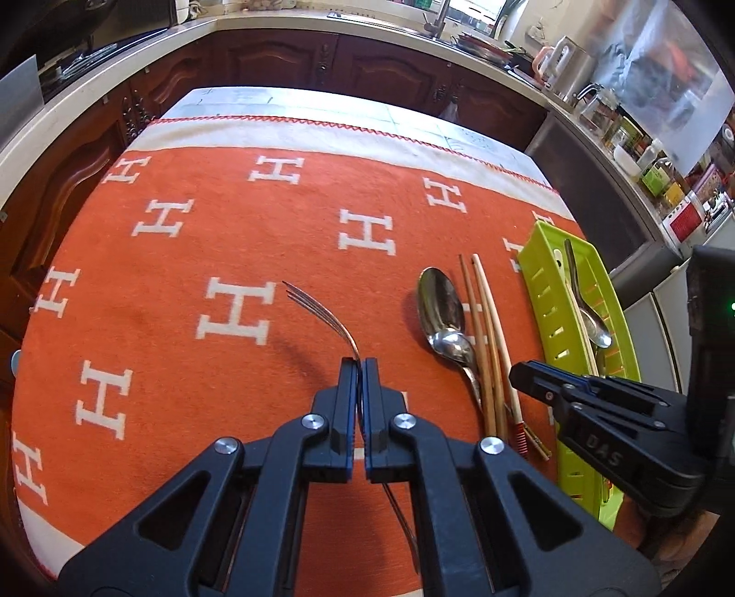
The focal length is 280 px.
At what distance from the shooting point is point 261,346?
160 millimetres

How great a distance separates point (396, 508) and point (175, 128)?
1.404 ft

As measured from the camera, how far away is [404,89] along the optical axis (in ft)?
2.265

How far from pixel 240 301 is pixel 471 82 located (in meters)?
0.912

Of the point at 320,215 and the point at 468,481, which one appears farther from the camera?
the point at 320,215

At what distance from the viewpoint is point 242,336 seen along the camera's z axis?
160 millimetres

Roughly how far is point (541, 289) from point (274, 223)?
23.8 cm

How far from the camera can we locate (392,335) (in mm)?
184

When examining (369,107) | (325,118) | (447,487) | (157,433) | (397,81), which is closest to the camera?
(447,487)

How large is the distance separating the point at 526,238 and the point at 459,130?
0.847ft

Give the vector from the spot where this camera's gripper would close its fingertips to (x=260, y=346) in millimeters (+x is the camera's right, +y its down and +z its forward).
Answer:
(-59, -1, 29)

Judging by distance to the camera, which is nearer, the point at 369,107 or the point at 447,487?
the point at 447,487

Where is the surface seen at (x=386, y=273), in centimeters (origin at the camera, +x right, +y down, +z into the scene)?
(2.0, -1.1, 20.9)

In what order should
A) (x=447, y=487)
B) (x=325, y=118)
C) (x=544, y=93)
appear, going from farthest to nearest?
(x=544, y=93) → (x=325, y=118) → (x=447, y=487)

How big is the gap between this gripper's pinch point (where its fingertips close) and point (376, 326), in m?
0.056

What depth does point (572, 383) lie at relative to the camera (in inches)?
4.73

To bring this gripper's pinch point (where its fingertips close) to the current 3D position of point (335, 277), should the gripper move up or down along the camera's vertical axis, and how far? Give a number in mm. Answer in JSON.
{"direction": "up", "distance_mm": 43}

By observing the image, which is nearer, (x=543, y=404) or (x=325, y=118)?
(x=543, y=404)

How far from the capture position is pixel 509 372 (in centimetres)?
16.4

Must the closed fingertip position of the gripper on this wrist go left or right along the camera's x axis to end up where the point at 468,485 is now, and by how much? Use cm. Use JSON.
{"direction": "right", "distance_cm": 3.1}

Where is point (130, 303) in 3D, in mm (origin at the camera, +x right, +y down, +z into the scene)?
(-157, 10, 146)

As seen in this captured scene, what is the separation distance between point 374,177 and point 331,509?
0.909 feet

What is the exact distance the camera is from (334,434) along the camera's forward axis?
7.6 centimetres

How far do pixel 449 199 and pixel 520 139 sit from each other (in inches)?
34.19

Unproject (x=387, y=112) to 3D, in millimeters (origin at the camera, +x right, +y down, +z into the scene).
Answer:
(44, -276, 380)

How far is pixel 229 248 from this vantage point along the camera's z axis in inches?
7.41

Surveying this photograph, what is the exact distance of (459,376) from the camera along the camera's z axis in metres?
0.179
